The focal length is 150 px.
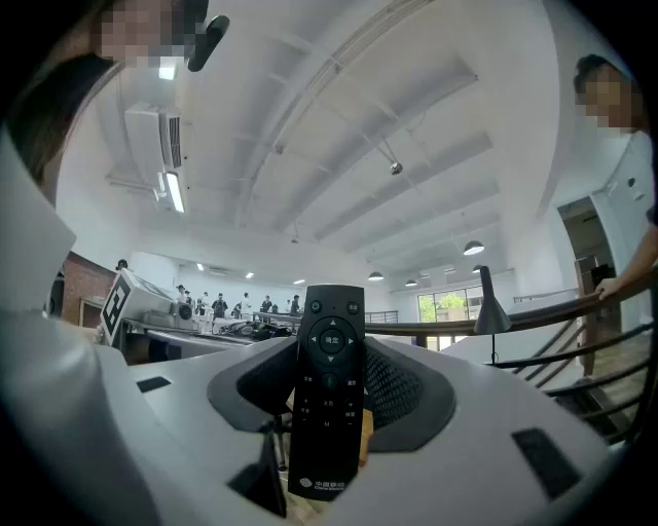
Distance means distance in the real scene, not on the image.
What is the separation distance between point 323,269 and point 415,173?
12.190ft

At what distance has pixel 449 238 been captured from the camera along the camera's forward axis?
4303 millimetres

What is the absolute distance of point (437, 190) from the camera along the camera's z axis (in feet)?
9.867

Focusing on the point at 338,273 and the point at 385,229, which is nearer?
the point at 385,229

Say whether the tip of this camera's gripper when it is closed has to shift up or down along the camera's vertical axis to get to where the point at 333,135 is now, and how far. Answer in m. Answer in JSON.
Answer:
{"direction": "up", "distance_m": 2.072}

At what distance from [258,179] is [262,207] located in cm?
108.0

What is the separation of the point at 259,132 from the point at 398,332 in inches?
114.95

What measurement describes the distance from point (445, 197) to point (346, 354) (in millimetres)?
4465

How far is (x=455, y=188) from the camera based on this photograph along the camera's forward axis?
2.842 meters

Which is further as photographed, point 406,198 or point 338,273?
point 338,273

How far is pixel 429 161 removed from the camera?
2.453 m

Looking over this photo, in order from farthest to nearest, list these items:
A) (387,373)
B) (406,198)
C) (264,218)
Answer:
1. (264,218)
2. (406,198)
3. (387,373)

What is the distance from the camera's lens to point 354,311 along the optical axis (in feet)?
0.334

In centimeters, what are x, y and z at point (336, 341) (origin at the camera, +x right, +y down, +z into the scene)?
(0.4, 5.2, 9.5)

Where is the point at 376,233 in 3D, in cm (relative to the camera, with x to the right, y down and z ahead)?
(147.2, -91.6, 475.9)

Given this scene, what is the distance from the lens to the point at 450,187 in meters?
2.848

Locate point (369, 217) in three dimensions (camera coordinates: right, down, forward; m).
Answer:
(1.082, -1.247, 4.109)

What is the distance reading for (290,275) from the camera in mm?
4530

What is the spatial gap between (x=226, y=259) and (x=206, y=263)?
0.565 meters

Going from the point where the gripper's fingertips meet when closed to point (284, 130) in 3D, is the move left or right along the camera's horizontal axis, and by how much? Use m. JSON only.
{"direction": "left", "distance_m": 0.639}

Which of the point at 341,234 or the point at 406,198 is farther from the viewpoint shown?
the point at 341,234

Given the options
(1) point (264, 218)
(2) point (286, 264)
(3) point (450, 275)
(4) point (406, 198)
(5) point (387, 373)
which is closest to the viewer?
(5) point (387, 373)

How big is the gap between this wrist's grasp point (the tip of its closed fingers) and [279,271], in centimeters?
454.4

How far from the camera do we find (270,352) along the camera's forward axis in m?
0.070

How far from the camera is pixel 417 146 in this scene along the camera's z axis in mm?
2175

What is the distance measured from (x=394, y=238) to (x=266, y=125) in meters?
4.481

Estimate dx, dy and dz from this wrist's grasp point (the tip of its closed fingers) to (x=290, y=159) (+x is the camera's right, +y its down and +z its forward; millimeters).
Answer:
(-697, -1885, 2326)
